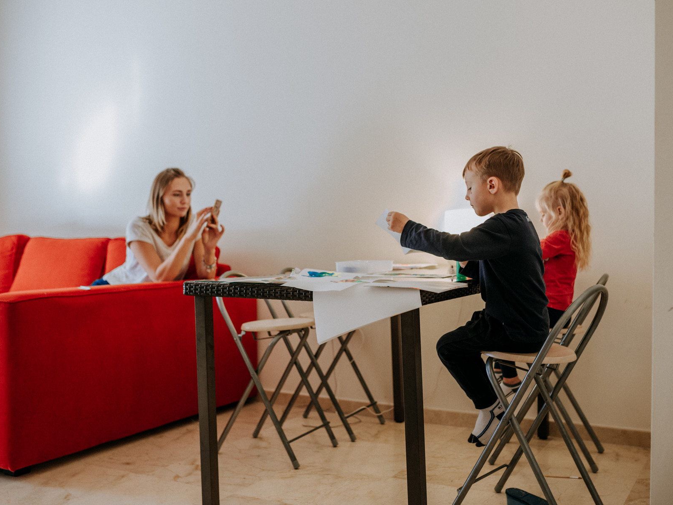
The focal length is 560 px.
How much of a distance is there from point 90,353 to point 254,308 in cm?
95

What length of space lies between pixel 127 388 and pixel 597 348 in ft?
6.23

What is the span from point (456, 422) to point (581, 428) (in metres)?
0.52

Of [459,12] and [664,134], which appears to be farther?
[459,12]

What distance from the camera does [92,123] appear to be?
3.61 m

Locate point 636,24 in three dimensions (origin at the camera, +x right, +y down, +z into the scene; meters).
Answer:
(1.15, -0.87, 2.11)

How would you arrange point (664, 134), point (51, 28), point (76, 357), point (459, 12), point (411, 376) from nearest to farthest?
1. point (664, 134)
2. point (411, 376)
3. point (76, 357)
4. point (459, 12)
5. point (51, 28)

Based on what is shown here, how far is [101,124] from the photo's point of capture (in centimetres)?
357

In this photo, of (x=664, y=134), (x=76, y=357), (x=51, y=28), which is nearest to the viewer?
(x=664, y=134)

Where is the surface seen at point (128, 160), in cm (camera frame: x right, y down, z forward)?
(-128, -56, 345)

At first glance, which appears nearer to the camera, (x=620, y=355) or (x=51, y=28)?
(x=620, y=355)

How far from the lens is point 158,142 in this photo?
3.33 meters

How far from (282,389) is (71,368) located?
3.78ft

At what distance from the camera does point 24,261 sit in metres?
3.25

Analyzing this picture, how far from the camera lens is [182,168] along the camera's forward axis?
10.6 feet

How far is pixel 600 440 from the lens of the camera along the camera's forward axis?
221cm

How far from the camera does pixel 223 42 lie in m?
3.06

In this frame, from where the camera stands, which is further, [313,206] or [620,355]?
[313,206]

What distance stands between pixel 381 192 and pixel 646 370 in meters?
1.35

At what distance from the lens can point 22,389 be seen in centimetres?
192

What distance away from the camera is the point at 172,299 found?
2451 millimetres

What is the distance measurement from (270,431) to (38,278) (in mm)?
1624

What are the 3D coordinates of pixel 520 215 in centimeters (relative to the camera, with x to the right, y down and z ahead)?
(53, -11, 160)
